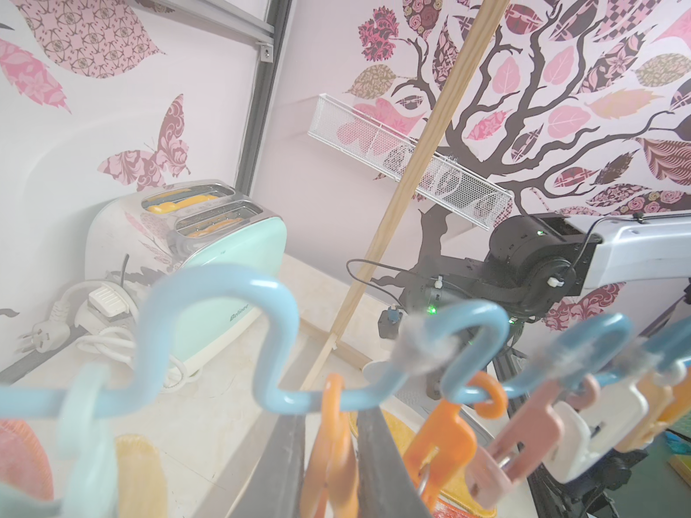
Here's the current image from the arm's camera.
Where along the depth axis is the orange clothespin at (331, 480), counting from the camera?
7.4 centimeters
